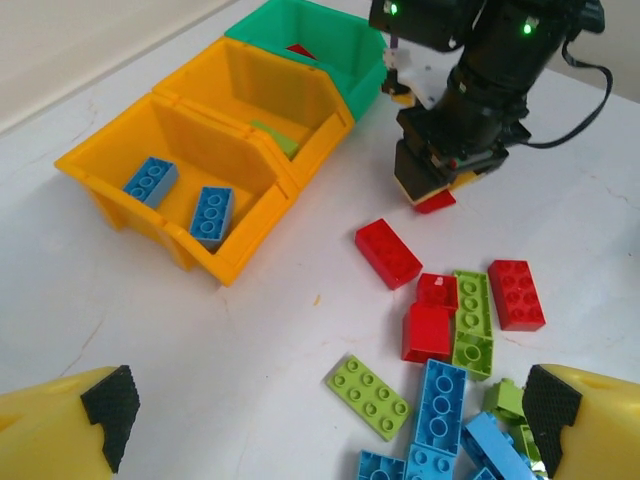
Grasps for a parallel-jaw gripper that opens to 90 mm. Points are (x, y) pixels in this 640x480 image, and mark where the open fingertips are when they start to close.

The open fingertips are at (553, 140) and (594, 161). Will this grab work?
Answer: No

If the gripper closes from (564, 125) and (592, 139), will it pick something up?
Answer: Yes

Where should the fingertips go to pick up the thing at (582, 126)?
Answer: [[572, 120], [596, 131]]

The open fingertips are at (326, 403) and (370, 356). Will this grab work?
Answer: Yes

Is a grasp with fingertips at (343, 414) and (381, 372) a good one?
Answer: Yes

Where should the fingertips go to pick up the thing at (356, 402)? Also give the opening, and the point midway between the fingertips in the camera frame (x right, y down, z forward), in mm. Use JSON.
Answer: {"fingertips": [[345, 425], [387, 371]], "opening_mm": 55, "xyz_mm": [38, 126, 314]}

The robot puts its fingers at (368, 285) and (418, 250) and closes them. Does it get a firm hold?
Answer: Yes

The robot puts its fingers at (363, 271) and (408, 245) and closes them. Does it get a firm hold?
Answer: Yes

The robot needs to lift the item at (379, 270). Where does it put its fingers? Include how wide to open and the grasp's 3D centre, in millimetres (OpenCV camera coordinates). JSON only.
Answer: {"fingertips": [[358, 274], [408, 238]], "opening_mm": 67, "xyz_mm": [62, 16, 384]}

